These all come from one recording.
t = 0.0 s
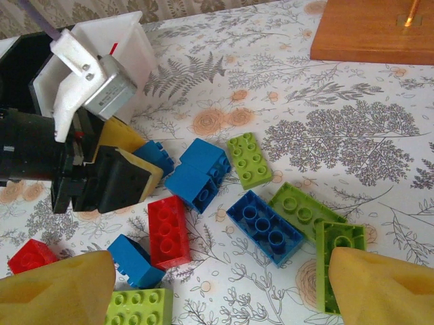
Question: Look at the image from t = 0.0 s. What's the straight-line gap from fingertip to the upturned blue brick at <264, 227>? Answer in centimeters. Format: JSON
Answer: {"result_cm": 15.1}

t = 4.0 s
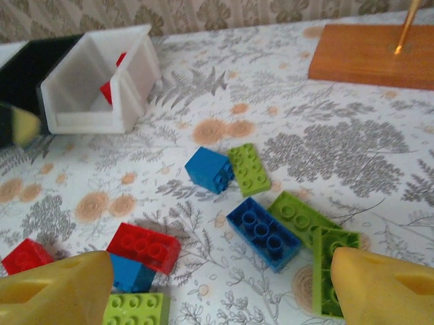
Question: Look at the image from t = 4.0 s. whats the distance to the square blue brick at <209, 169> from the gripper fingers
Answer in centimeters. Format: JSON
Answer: {"result_cm": 18.5}

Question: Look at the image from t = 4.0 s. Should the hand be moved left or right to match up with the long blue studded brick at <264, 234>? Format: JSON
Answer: {"result": "right"}

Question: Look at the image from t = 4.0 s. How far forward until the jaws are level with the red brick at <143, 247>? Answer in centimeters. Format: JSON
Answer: {"result_cm": 12.8}

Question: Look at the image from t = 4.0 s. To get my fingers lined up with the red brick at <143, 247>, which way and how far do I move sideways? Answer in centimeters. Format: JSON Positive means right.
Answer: {"right_cm": -7.3}

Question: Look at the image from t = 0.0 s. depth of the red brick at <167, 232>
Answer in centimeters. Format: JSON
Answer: {"result_cm": 25.7}

